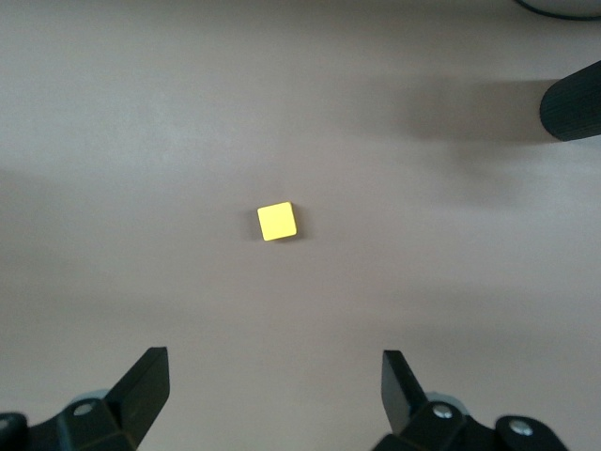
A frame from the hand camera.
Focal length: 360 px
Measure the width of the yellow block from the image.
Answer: Best guess: 2.0 inches.
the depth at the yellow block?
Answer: The yellow block sits about 21.2 inches away.
